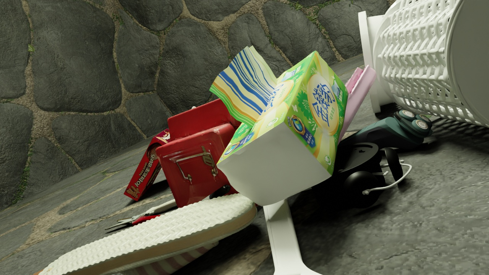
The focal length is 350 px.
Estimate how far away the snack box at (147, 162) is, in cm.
86.0
